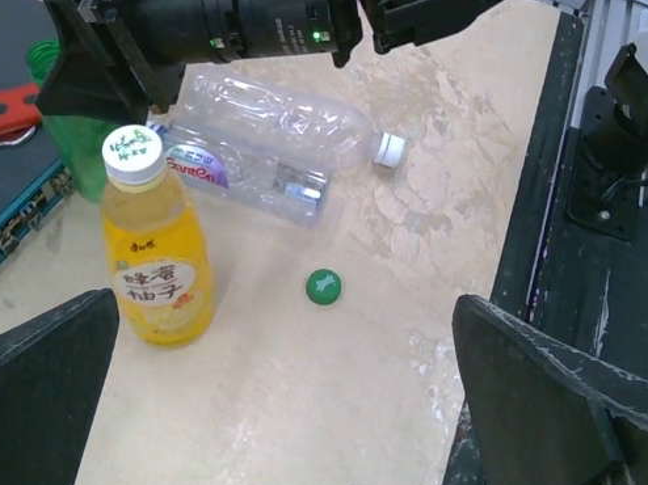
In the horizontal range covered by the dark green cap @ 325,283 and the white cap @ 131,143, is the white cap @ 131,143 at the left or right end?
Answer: Left
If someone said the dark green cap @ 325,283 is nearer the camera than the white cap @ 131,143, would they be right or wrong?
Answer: Wrong
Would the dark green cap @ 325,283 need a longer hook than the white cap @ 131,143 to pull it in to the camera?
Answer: Yes
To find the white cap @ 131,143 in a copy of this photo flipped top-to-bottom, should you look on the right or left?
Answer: Left
